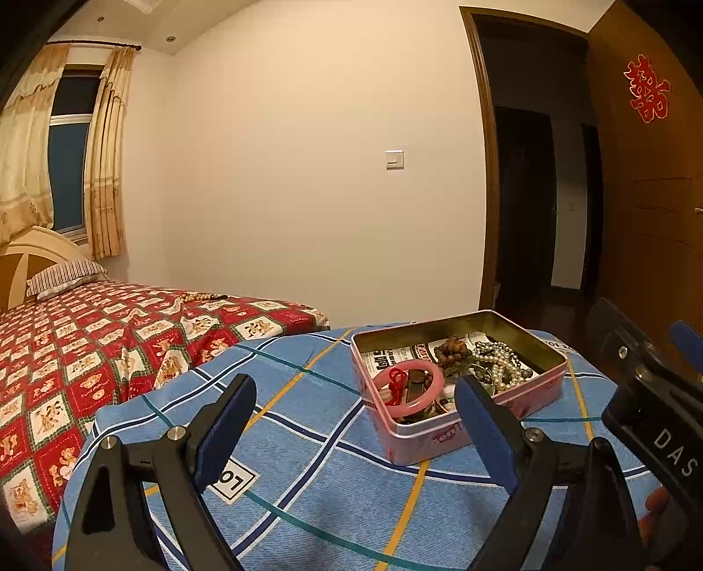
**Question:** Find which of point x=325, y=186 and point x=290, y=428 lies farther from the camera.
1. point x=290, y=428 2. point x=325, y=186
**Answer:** 2

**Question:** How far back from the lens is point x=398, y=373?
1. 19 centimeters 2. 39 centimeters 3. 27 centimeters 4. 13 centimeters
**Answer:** 3

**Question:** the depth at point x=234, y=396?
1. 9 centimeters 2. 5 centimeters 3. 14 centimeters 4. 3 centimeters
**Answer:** 1

